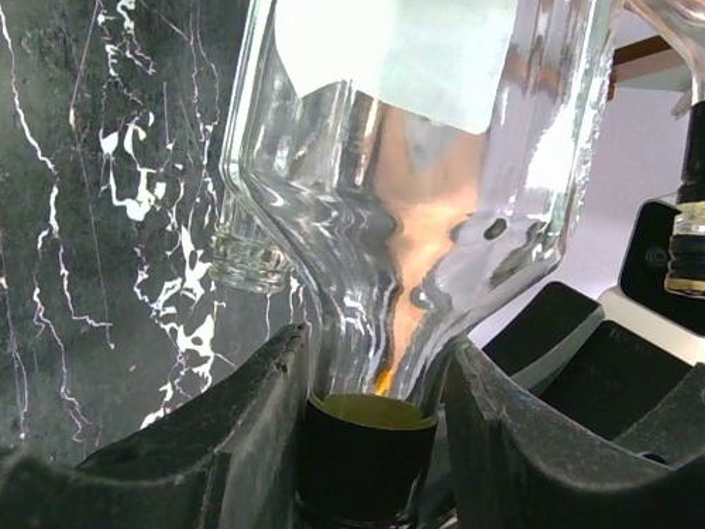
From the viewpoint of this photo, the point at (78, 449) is 254 mm away.
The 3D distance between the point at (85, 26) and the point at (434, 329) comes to 182 mm.
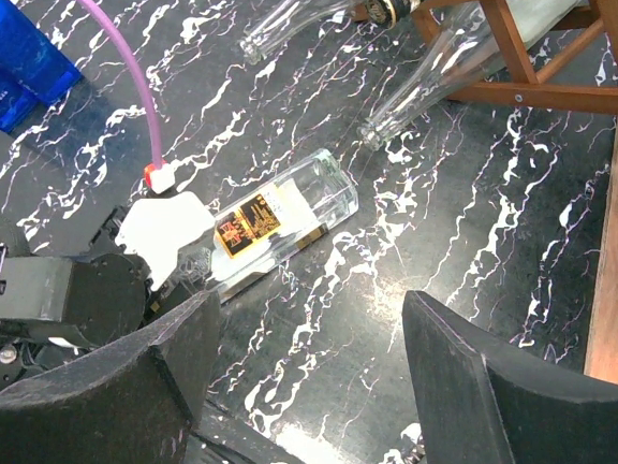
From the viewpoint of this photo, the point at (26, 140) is 584 mm away.
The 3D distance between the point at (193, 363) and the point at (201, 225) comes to 260 mm.
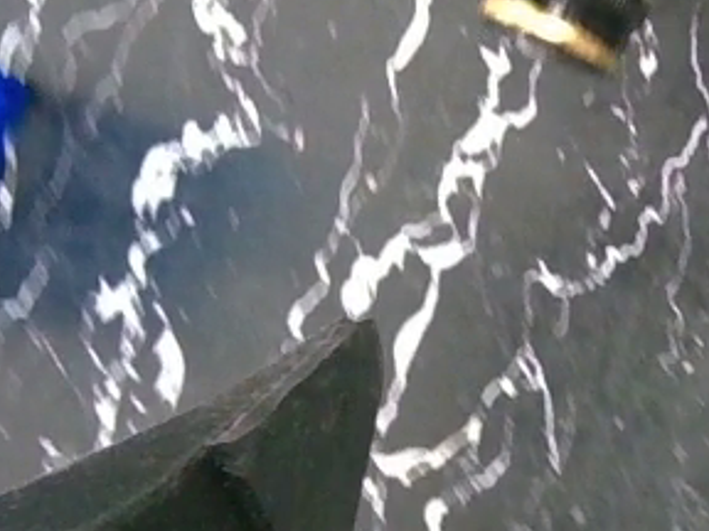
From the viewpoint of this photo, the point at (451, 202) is 384 mm away.
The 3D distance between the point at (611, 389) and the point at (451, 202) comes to 89 mm.
